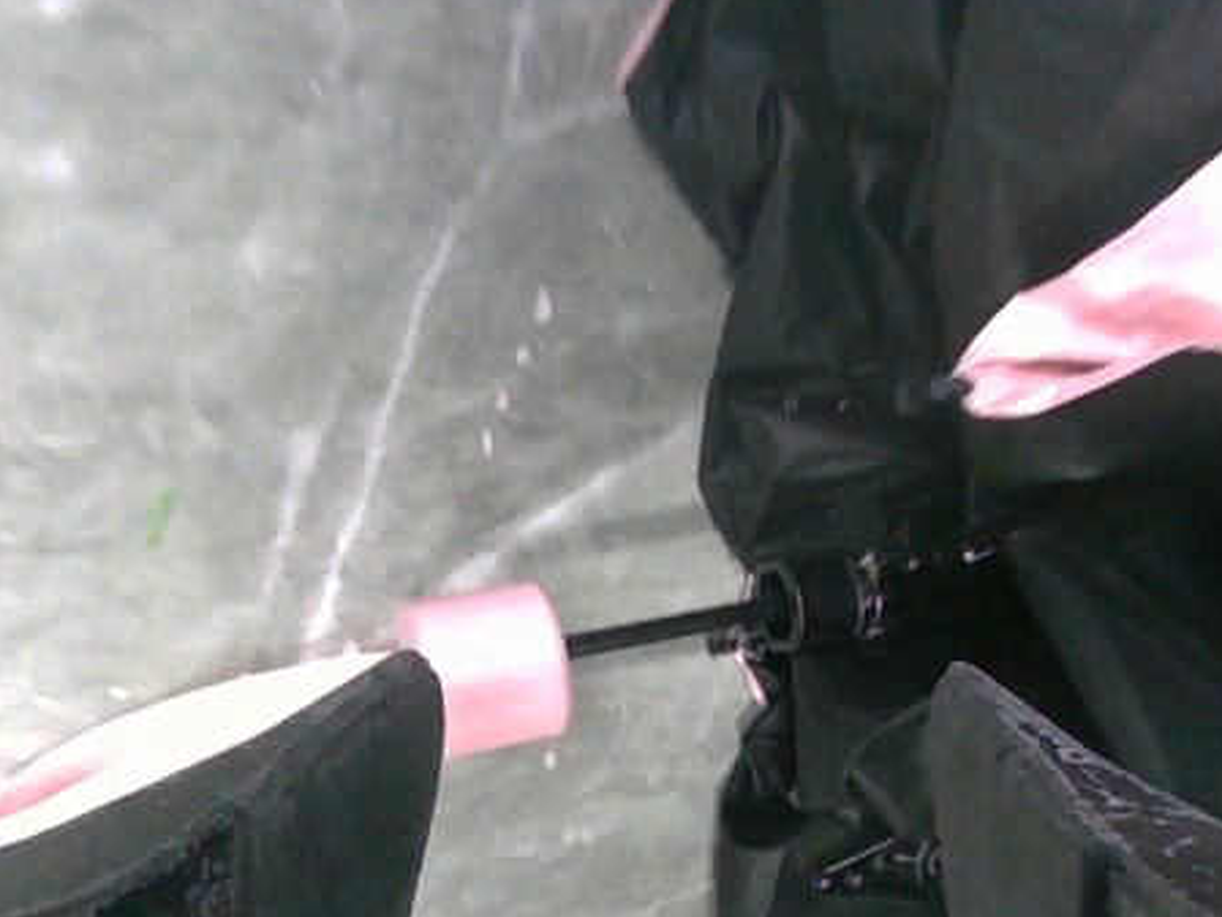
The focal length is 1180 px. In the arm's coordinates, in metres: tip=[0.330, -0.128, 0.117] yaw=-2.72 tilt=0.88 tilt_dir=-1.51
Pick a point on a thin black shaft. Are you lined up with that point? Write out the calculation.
Thin black shaft: at (714, 619)
Going straight down, the gripper lands at: (541, 598)
Offset right in the picture ≈ 0.048 m
Offset up in the picture ≈ -0.011 m
Picture right, in the arm's axes = (cos(yaw), sin(yaw)) = (cos(-2.72), sin(-2.72)) = (-0.912, -0.409)
Picture up, in the arm's axes = (-sin(yaw), cos(yaw)) = (0.409, -0.912)
Move = offset right × picture right + offset up × picture up = 0.048 × (-0.912, -0.409) + (-0.011) × (0.409, -0.912) = (-0.048, -0.010) m
Goal = tip + move = (0.330, -0.128) + (-0.048, -0.010) = (0.282, -0.138) m
Distance to move = √((-0.048)² + (-0.010)²) = 0.049 m
Lined up (within 0.02 m)? 0.049 ≥ 0.02, so no
